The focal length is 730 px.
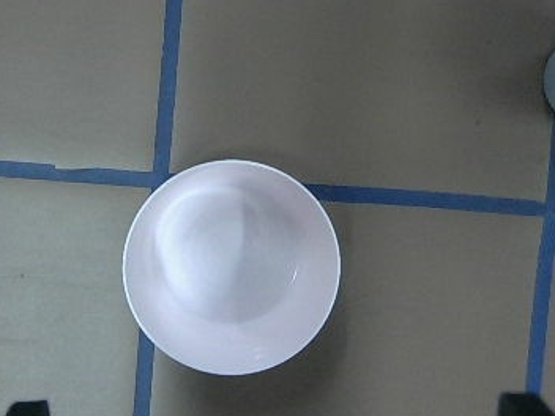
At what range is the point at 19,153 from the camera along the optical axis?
0.429 m

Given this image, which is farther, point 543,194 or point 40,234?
point 543,194

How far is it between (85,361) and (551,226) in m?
0.296

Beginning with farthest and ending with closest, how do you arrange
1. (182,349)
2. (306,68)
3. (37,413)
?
(306,68)
(182,349)
(37,413)

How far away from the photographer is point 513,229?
46.4cm

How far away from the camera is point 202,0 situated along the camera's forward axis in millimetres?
430

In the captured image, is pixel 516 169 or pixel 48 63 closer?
pixel 48 63

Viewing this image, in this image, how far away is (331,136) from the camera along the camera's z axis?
44.7cm

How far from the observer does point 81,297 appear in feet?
1.450

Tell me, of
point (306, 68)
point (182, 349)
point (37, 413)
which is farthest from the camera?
point (306, 68)

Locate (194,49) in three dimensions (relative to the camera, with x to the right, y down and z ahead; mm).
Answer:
(-50, -95, 433)

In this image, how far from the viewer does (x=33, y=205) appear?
43.3cm

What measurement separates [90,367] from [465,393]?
231mm

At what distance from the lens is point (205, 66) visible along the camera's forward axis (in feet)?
1.425

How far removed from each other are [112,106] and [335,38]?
141 millimetres

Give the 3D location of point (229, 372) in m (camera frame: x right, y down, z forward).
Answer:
(-0.026, 0.089, 0.403)

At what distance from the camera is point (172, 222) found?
17.25 inches

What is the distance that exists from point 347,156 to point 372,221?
42mm

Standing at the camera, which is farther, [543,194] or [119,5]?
[543,194]

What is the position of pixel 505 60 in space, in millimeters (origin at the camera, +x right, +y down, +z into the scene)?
(138, -90, 453)

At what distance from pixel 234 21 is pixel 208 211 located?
116 millimetres

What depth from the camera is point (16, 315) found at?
439mm

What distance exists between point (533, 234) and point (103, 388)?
0.917ft
